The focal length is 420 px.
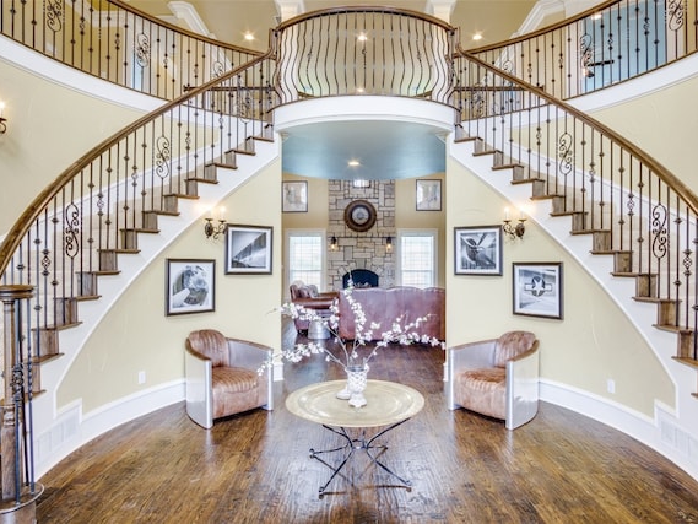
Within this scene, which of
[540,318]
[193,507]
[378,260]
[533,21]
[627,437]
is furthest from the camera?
[378,260]

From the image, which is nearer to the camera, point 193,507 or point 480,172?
point 193,507

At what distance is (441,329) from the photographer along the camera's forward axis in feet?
24.9

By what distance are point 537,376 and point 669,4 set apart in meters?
4.63

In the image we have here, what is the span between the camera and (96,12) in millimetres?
8310

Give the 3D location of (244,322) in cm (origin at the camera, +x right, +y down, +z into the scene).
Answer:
(-126, 73, 521)

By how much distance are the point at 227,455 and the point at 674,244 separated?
4.77 meters

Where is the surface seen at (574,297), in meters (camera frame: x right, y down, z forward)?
(2.37, 0.37, 4.35)

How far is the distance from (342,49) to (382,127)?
495cm

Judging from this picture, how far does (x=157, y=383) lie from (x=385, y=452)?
102 inches

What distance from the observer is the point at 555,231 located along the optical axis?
4211 millimetres

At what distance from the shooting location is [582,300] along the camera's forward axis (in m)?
4.28

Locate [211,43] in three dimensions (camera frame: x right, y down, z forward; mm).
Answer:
(-1722, -2749, 5420)

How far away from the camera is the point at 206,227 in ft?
15.8

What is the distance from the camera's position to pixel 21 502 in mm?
2365

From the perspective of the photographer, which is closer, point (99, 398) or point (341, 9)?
point (99, 398)

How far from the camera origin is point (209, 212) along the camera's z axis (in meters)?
4.85

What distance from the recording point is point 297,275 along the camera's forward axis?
12270 millimetres

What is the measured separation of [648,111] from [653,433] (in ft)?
11.0

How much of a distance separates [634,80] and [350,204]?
8.31 meters

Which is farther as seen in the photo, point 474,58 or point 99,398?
point 474,58

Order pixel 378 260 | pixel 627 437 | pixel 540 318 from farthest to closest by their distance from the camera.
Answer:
pixel 378 260
pixel 540 318
pixel 627 437

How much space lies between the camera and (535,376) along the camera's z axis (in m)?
4.28
